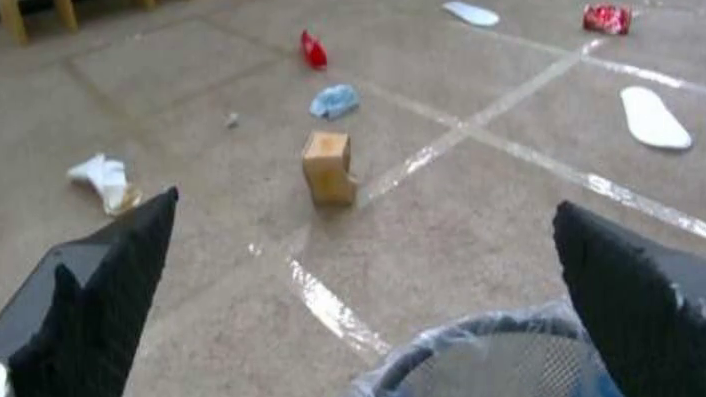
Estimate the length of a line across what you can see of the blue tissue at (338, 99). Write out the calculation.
Physical size ≈ 12.2 cm
Edge pixels: (311, 113), (355, 91)
Size in the image = √((355 - 311)² + (113 - 91)²) = 49 px
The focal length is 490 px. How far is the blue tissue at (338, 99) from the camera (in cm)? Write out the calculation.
Depth = focal length · physical size / size in the image = 490 · 12.2 / 49 = 122.0 cm
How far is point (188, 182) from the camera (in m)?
1.048
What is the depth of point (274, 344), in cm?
69.5
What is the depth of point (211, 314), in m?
0.747
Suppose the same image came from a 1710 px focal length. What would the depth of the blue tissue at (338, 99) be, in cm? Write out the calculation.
Depth = focal length · physical size / size in the image = 1710 · 12.2 / 49 = 425.8 cm
